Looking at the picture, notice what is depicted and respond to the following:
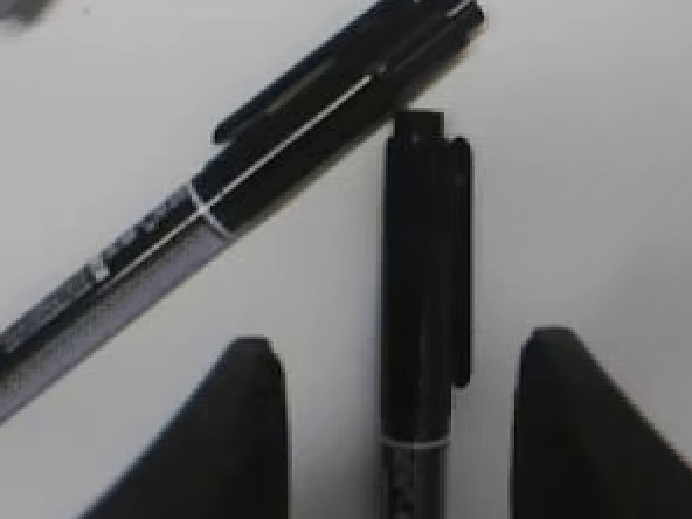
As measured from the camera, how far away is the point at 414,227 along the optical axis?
0.564 feet

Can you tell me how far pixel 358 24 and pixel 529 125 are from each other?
0.03m

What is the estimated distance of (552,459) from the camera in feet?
0.33

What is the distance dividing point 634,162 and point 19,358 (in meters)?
0.10

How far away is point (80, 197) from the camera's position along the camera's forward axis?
0.18 meters

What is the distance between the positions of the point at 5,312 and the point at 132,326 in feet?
0.06

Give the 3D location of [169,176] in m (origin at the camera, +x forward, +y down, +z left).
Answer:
(0.176, -0.013, 0.027)

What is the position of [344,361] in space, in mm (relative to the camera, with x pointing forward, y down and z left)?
(182, 16, 0)

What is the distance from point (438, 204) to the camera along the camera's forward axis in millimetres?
170

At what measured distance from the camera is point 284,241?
0.18 meters

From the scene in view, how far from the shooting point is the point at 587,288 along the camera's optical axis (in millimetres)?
180

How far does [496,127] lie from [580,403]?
0.268ft

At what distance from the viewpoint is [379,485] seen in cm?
18.2

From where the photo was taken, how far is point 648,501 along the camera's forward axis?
0.283 feet

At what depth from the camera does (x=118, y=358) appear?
182 millimetres

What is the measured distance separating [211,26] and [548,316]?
0.07 m

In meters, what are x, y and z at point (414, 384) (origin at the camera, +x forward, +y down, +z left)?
(0.175, 0.019, -0.011)

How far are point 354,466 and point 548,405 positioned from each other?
0.288 ft
